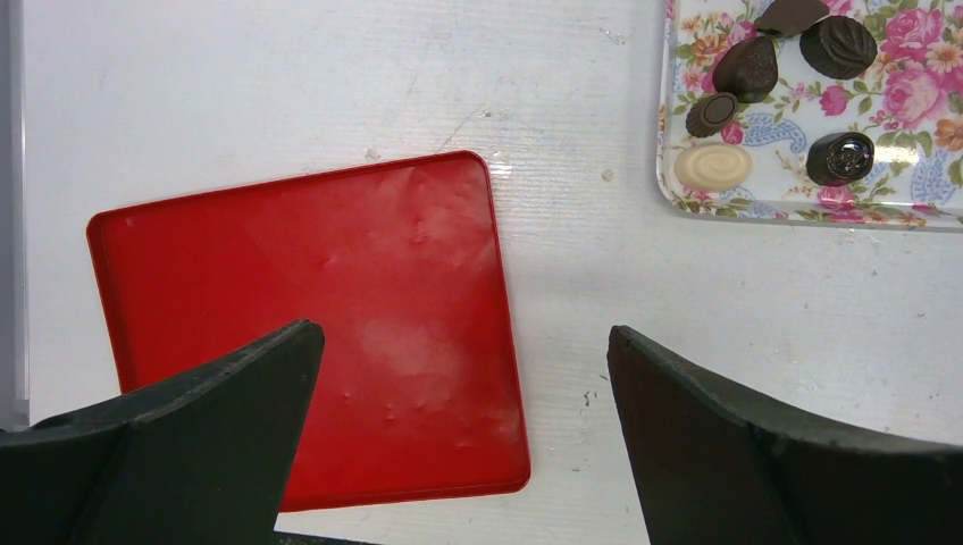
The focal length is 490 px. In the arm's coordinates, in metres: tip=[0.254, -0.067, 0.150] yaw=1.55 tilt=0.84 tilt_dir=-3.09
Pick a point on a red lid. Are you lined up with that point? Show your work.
Red lid: at (356, 249)
Spot straight below the gripper: (490, 295)
Error right in the image ≈ -0.082 m
Error up in the image ≈ 0.026 m
Image right, in the arm's axes = (cos(yaw), sin(yaw)) = (cos(1.55), sin(1.55)) = (0.021, 1.000)
Image up, in the arm's axes = (-sin(yaw), cos(yaw)) = (-1.000, 0.021)
Move = error right * image right + error up * image up = -0.082 * (0.021, 1.000) + 0.026 * (-1.000, 0.021) = (-0.028, -0.081) m
Goal = tip + move = (0.254, -0.067) + (-0.028, -0.081) = (0.226, -0.148) m
Length of the move = sqrt((-0.028)^2 + (-0.081)^2) = 0.086 m
Lined up (within 0.02 m)? 0.086 >= 0.02, so no
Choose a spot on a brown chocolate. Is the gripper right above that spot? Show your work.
Brown chocolate: at (710, 116)
Spot straight below the gripper: (490, 295)
Error right in the image ≈ 0.115 m
Error up in the image ≈ 0.096 m
Image right, in the arm's axes = (cos(yaw), sin(yaw)) = (cos(1.55), sin(1.55)) = (0.021, 1.000)
Image up, in the arm's axes = (-sin(yaw), cos(yaw)) = (-1.000, 0.021)
Move = error right * image right + error up * image up = 0.115 * (0.021, 1.000) + 0.096 * (-1.000, 0.021) = (-0.094, 0.117) m
Goal = tip + move = (0.254, -0.067) + (-0.094, 0.117) = (0.160, 0.050) m
Length of the move = sqrt((-0.094)^2 + 0.117^2) = 0.150 m
Lined up (within 0.02 m)? 0.150 >= 0.02, so no
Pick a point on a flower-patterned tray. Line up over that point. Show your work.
Flower-patterned tray: at (897, 105)
Spot straight below the gripper: (490, 295)
Error right in the image ≈ 0.216 m
Error up in the image ≈ 0.105 m
Image right, in the arm's axes = (cos(yaw), sin(yaw)) = (cos(1.55), sin(1.55)) = (0.021, 1.000)
Image up, in the arm's axes = (-sin(yaw), cos(yaw)) = (-1.000, 0.021)
Move = error right * image right + error up * image up = 0.216 * (0.021, 1.000) + 0.105 * (-1.000, 0.021) = (-0.100, 0.218) m
Goal = tip + move = (0.254, -0.067) + (-0.100, 0.218) = (0.154, 0.151) m
Length of the move = sqrt((-0.100)^2 + 0.218^2) = 0.240 m
Lined up before moving (within 0.02 m)? 0.240 >= 0.02, so no
